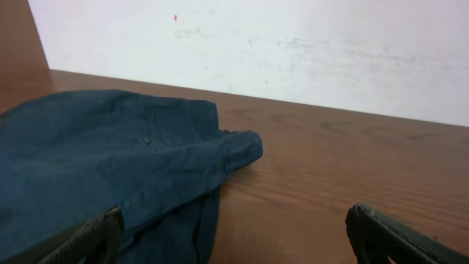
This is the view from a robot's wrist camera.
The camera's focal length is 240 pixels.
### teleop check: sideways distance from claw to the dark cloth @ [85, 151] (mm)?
left by 160 millimetres

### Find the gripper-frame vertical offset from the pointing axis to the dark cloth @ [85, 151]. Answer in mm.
down by 56 millimetres

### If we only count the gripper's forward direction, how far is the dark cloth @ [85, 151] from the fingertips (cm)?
roughly 14.5 centimetres

